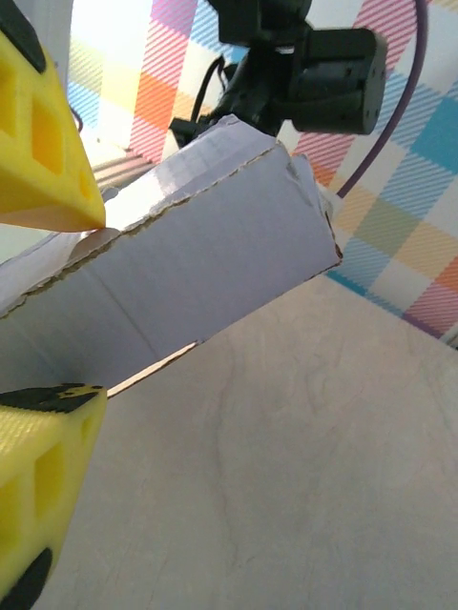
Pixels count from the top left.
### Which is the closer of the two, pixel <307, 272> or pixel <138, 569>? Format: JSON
{"estimate": "pixel <307, 272>"}

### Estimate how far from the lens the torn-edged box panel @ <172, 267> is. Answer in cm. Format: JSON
{"estimate_cm": 8.7}

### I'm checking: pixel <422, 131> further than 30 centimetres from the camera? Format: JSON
{"estimate": true}

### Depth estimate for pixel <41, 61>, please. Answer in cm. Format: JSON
{"estimate_cm": 6.3}

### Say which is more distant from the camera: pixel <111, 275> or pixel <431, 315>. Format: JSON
{"estimate": "pixel <431, 315>"}

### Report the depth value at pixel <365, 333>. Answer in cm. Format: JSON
{"estimate_cm": 63.7}

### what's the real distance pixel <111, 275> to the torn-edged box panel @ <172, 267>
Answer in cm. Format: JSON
{"estimate_cm": 1.4}

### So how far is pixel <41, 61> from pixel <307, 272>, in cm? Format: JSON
{"estimate_cm": 6.8}

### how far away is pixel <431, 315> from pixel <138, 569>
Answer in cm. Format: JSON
{"estimate_cm": 67.9}

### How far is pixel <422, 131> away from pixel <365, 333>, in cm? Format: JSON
{"estimate_cm": 34.0}

